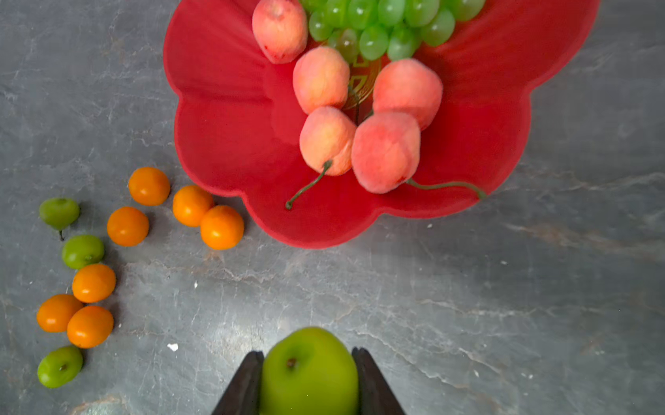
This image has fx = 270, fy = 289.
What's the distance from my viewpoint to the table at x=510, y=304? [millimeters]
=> 174 millimeters
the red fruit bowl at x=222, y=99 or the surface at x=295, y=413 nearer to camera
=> the surface at x=295, y=413
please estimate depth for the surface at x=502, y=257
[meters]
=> 0.178 meters
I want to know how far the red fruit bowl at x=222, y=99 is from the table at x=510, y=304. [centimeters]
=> 23.8 centimeters
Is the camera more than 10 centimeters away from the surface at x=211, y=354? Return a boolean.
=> true
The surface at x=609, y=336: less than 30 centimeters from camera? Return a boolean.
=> true
